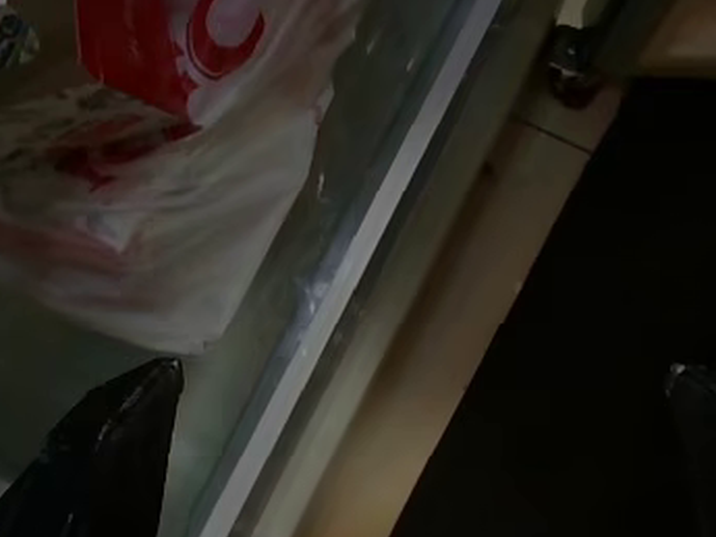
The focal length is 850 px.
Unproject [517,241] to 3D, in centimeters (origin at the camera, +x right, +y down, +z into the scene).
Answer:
(13.9, -2.3, 73.4)

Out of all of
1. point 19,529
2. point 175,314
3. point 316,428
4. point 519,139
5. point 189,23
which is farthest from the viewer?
point 519,139

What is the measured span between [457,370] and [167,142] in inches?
16.07

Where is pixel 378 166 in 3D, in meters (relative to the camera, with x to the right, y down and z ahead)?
(0.011, -0.054, 0.454)

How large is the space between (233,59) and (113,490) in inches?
12.23

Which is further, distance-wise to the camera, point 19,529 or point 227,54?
point 227,54

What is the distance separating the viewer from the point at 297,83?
16.43 inches

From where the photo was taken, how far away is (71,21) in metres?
0.280

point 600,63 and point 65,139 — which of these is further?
point 600,63

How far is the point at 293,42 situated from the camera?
1.312ft

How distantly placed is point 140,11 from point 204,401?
20.6 centimetres

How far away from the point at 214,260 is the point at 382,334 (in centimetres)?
27.7

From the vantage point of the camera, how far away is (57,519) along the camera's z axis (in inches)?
2.95

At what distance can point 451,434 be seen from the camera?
705mm

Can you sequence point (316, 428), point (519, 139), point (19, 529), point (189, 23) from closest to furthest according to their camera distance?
point (19, 529), point (189, 23), point (316, 428), point (519, 139)

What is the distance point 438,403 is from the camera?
0.708 m

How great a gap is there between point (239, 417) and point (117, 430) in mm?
358

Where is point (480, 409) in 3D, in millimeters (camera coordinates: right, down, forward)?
(103, 119, 709)

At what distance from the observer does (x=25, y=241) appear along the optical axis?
385 mm

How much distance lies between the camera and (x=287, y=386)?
0.427 metres

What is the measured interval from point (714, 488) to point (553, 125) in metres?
0.687

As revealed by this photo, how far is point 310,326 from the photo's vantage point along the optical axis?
1.418ft
